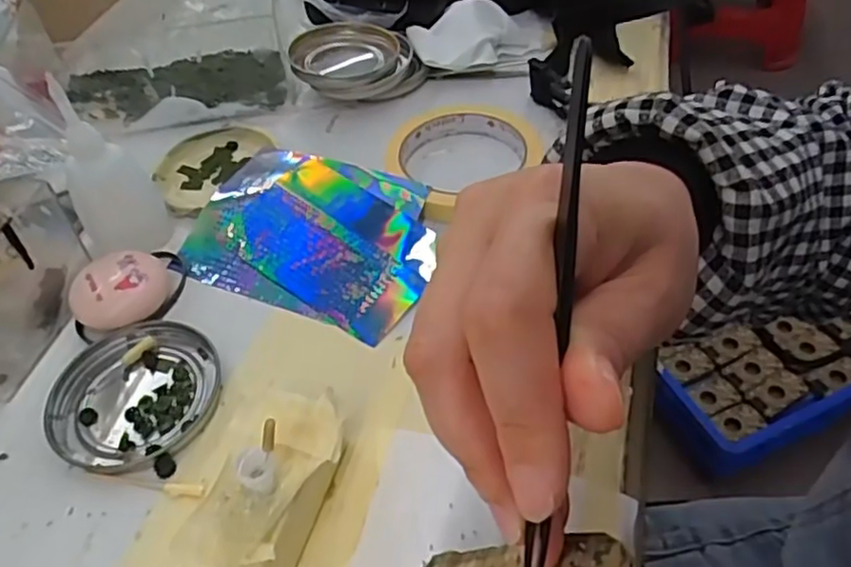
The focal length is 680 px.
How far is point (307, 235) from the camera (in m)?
0.384
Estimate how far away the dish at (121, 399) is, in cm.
32.8
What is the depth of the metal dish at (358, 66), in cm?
49.7
